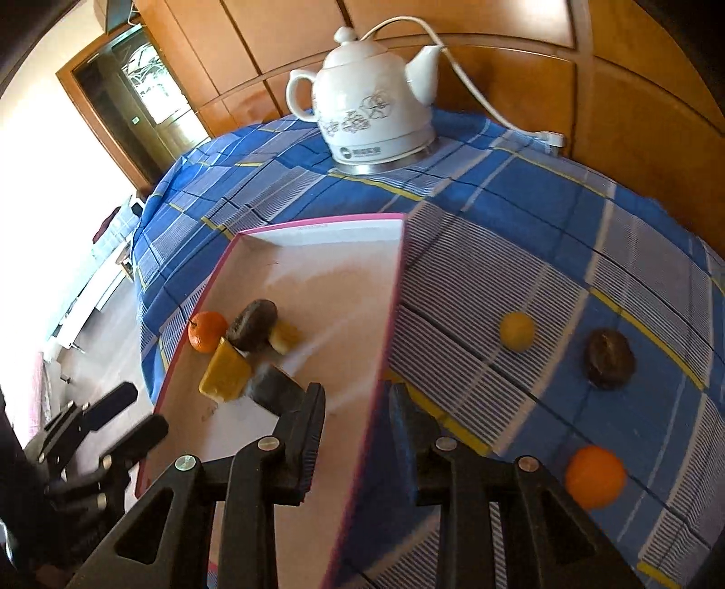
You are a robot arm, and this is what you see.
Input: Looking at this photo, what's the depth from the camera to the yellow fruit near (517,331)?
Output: 15.7cm
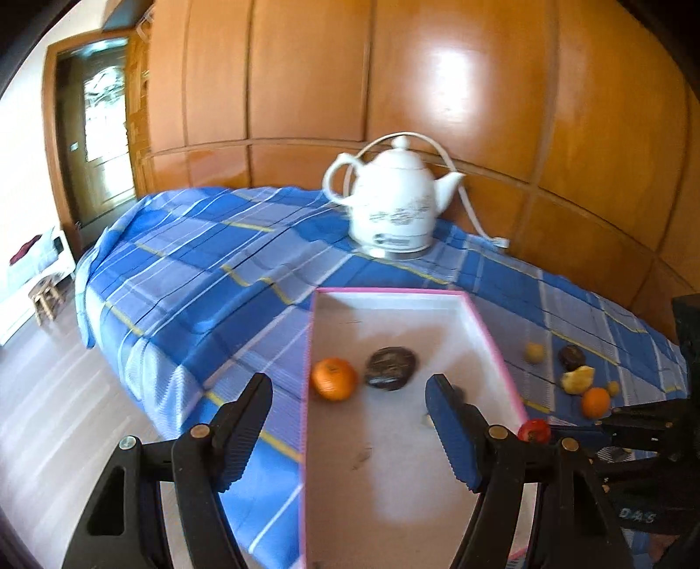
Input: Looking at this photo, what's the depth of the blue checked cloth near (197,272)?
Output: 39.4cm
